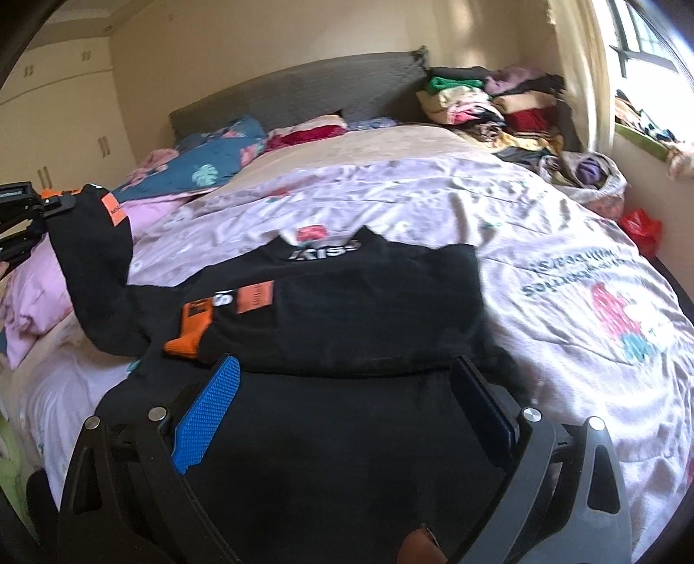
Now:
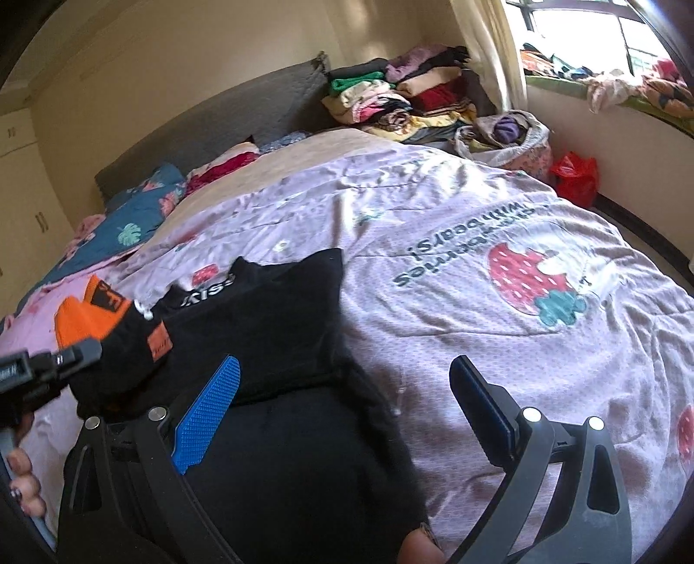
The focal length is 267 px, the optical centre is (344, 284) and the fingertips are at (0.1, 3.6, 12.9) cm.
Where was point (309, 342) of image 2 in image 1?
[462, 328]
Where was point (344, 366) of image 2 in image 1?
[499, 355]
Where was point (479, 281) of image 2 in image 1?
[586, 309]
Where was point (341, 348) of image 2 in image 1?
[491, 339]
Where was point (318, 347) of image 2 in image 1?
[471, 334]
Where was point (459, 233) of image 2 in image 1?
[569, 263]
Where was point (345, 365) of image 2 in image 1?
[500, 354]
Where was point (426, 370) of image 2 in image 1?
[558, 370]
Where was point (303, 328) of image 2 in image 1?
[451, 313]
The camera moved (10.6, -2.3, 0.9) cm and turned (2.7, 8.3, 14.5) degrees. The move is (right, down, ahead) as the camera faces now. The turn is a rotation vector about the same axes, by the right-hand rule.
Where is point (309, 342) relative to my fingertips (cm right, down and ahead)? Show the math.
In image 1: (462, 328)
Lens distortion: too large to triangulate
Depth by eye ≈ 21.4 cm
Right of the camera ≈ -2.9 cm
Down from the camera ≈ 4.8 cm
From the fingertips = (right, down, depth) − fingertips = (-2.9, 4.8, 21.4) − (0.1, 3.6, 12.9) = (-3.0, 1.2, 8.5) cm
Would closing now pinch that exact spot? no
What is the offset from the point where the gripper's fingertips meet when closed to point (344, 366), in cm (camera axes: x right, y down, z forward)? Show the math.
In image 1: (499, 355)
Lens distortion: too large to triangulate
Depth by eye ≈ 18.4 cm
Right of the camera = (x − centre x) × depth / focal length = (344 − 344) × 18.4 / 267 = 0.0 cm
Down from the camera = (y − centre y) × depth / focal length = (366 − 284) × 18.4 / 267 = 5.7 cm
From the fingertips = (right, down, depth) − fingertips = (0.0, 5.7, 18.4) − (0.1, 3.6, 12.9) = (-0.1, 2.1, 5.5) cm
Would closing now pinch that exact spot? no
